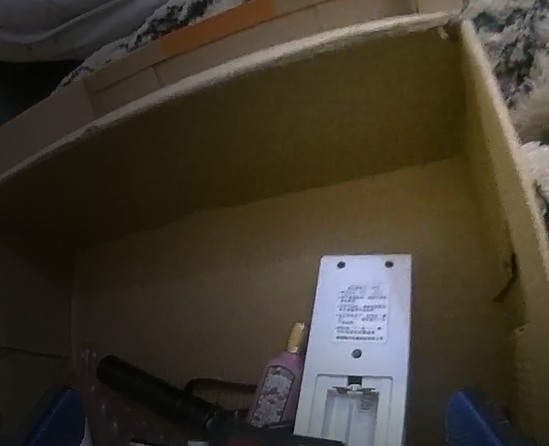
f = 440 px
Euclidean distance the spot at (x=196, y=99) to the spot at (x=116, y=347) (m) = 0.175
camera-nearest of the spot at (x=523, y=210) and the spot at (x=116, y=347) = spot at (x=523, y=210)
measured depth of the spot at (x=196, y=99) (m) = 0.167
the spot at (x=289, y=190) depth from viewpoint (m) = 0.247
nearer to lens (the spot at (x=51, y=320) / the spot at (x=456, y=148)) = spot at (x=456, y=148)
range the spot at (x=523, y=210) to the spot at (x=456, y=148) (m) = 0.106
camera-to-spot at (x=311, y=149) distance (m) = 0.210
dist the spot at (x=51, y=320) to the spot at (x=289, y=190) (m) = 0.185
